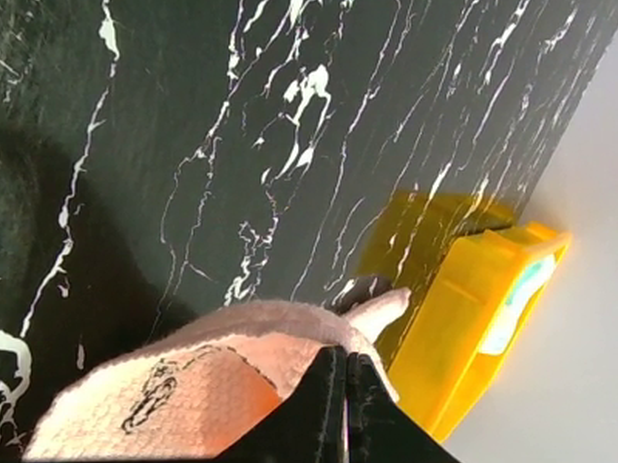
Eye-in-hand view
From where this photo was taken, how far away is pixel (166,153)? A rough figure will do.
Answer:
7 inches.
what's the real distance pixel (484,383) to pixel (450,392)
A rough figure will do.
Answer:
14 inches.
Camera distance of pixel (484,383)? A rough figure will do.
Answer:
32 inches.
